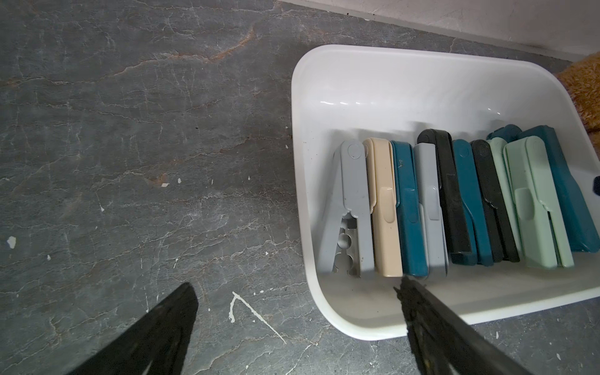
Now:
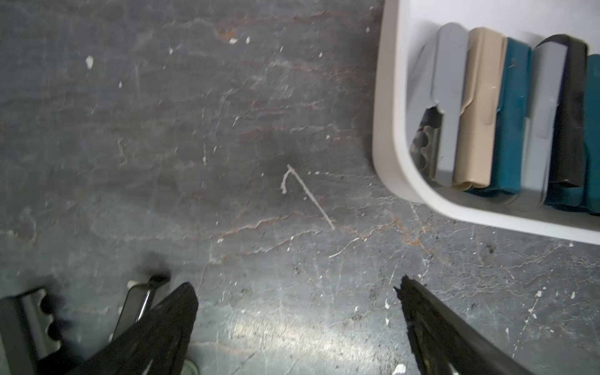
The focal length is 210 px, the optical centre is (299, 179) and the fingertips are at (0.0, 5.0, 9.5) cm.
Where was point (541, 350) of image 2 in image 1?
out of view
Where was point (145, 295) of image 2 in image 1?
out of view
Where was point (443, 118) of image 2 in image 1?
[357, 221]
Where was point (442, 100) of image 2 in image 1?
[353, 207]
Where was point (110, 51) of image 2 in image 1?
[34, 225]
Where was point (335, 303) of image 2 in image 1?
out of view
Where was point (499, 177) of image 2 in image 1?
[409, 266]
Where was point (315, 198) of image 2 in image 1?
[263, 318]
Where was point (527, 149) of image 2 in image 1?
[426, 232]
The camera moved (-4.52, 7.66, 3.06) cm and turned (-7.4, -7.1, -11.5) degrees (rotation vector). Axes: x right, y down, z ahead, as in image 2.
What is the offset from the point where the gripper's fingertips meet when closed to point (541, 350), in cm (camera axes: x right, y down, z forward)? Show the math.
Match in image 1: out of view, so can't triangulate
Depth ≈ 19.7 cm
Right of the camera ≈ 22.7 cm
Down from the camera ≈ 15.1 cm
From the fingertips = (right, down, depth) − fingertips = (22.7, 15.1, 19.7) − (0.0, 5.0, 9.5) = (22.7, 10.1, 10.2) cm
Between the fingers? no
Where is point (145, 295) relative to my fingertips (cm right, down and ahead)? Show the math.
Match in image 1: out of view, so can't triangulate
Depth ≈ 15.1 cm
Right of the camera ≈ -11.1 cm
Down from the camera ≈ 7.8 cm
From the fingertips = (right, down, depth) − fingertips = (-11.1, 7.8, 15.1) − (0.0, 5.0, 9.5) = (-11.1, 2.8, 5.6) cm
Between the fingers? no
